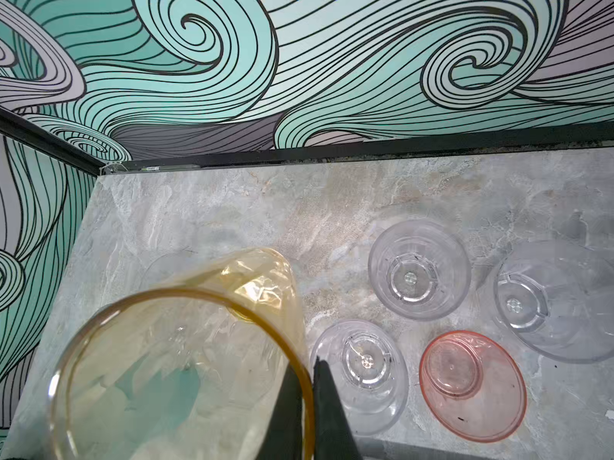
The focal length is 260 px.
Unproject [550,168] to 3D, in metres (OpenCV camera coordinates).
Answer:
(0.281, -0.066, 0.299)

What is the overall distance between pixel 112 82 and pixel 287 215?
0.303 meters

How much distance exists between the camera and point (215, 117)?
0.403 m

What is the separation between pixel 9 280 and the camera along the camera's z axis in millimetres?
474

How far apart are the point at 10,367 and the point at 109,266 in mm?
256

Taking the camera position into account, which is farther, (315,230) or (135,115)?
(135,115)

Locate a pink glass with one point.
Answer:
(471,384)

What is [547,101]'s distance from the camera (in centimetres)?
30.0

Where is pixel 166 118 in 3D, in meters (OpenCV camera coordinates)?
(-0.230, -0.171, 0.421)

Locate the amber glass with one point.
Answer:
(184, 359)

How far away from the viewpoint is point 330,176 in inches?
15.08

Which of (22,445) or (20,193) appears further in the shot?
(20,193)

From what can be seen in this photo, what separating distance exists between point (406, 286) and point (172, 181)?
434mm

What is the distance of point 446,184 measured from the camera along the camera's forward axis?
32.9cm

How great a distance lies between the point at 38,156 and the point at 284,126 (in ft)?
1.657

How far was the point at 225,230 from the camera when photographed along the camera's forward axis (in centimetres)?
41.5

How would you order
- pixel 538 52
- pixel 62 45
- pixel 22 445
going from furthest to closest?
pixel 22 445 > pixel 62 45 > pixel 538 52

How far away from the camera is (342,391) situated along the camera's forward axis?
30.2 cm

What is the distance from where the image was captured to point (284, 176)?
0.408 meters
